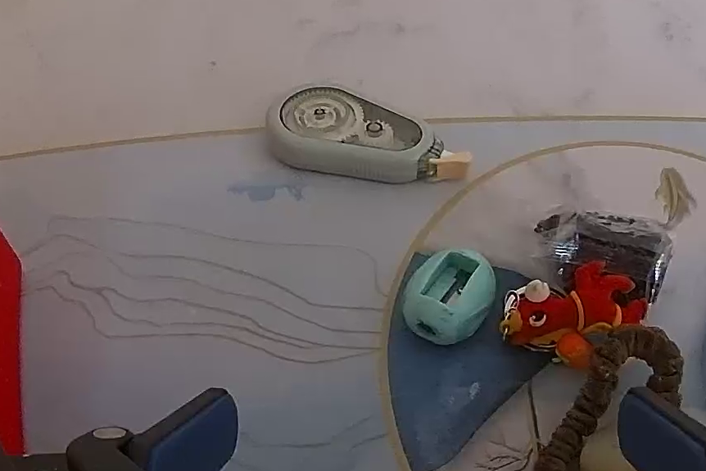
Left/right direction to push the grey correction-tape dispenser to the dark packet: right.
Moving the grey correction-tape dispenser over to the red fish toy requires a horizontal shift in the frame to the right.
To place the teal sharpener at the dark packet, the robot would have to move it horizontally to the right in the image.
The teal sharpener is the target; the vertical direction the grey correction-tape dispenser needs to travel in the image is down.
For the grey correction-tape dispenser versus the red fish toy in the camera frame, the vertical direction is up.
